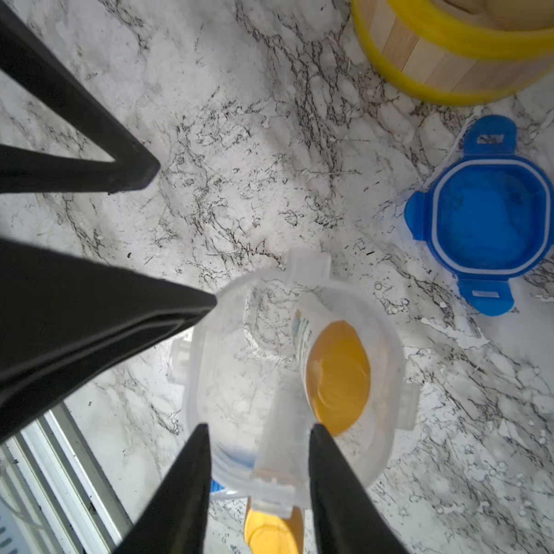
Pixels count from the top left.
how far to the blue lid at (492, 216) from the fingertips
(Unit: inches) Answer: About 9.0 in straight-line.
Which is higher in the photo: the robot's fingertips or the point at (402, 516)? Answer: The robot's fingertips are higher in the photo.
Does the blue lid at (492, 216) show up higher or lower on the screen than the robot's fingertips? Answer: The blue lid at (492, 216) is higher in the picture.
